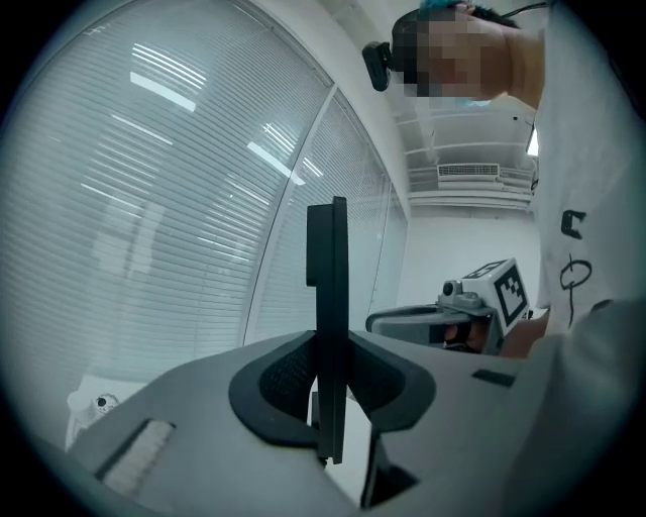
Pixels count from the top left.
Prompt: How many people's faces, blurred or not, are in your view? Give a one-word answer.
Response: One

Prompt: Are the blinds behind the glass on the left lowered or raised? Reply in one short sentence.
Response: The blinds are lowered.

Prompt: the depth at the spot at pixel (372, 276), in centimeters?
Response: 121.3

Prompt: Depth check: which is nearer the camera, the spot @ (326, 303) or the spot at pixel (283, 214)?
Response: spot @ (326, 303)

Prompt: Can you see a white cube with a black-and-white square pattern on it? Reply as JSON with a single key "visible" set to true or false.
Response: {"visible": true}

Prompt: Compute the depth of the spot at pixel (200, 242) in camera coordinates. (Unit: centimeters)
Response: 35.4

